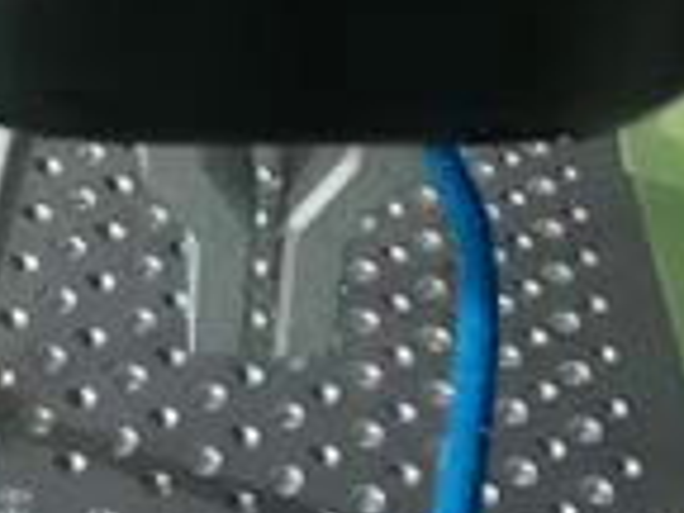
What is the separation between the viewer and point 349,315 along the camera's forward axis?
384 mm

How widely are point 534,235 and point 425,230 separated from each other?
3.6cm

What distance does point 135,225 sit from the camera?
1.248ft

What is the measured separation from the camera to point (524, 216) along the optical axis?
1.457 ft

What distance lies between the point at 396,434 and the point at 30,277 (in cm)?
9.8

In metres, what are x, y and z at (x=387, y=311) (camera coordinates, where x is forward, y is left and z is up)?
(0.391, -0.012, -0.015)

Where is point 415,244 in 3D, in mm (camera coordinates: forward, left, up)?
(416, -21, 3)

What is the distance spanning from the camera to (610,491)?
371mm

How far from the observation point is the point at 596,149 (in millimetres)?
485

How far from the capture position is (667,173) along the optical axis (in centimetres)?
48.8

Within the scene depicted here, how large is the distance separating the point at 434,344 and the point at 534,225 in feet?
0.224

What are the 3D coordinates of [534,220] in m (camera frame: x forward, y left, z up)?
(0.443, -0.057, 0.011)

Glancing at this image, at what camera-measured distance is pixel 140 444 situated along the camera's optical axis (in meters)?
0.327

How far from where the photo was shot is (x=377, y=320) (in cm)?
38.6

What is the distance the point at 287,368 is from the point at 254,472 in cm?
3.6

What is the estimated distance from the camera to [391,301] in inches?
15.62

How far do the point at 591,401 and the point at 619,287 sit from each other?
2.07 inches
